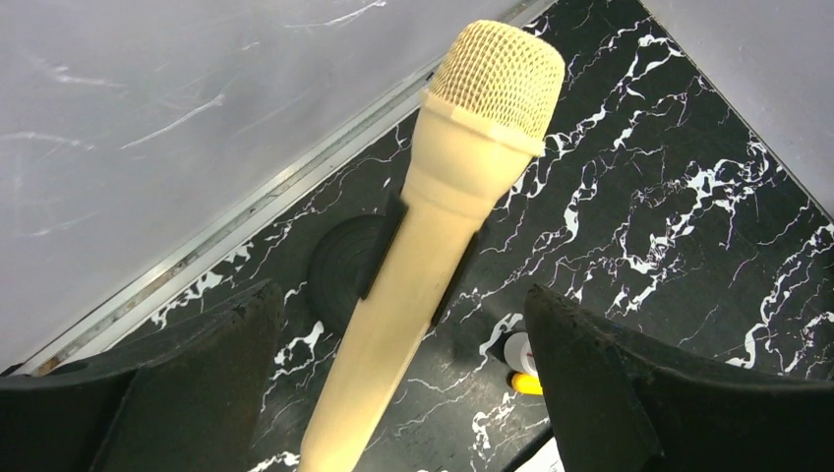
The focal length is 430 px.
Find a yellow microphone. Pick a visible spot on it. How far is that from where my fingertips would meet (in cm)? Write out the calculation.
Where the fingertips would meet: pixel (402, 290), depth ≈ 14.9 cm
Yellow microphone: pixel (491, 97), depth ≈ 13.4 cm
Ahead = object depth - fingertip depth = 13.4 - 14.9 = -1.5 cm
Right of the fingertips ≈ 2.8 cm
Down from the fingertips ≈ -6.3 cm
Total distance = √(ahead² + right² + down²) = √((-1.5)² + 2.8² + (-6.3)²) = 7.1 cm
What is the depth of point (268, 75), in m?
0.25
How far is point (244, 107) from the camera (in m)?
0.26
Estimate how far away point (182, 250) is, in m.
0.35
